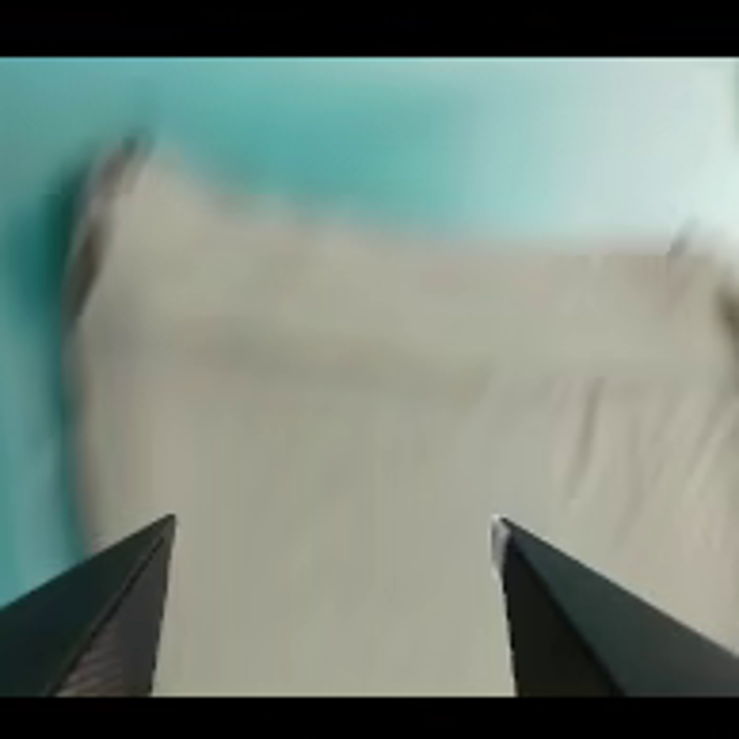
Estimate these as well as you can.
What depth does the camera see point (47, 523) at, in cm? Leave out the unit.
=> 27.6
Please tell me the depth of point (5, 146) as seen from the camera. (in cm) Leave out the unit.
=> 27.7
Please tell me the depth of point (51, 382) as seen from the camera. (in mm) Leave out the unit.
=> 279
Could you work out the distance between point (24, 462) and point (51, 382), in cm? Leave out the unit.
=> 2.6
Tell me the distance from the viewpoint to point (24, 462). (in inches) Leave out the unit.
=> 10.7
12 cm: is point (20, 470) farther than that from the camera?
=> yes
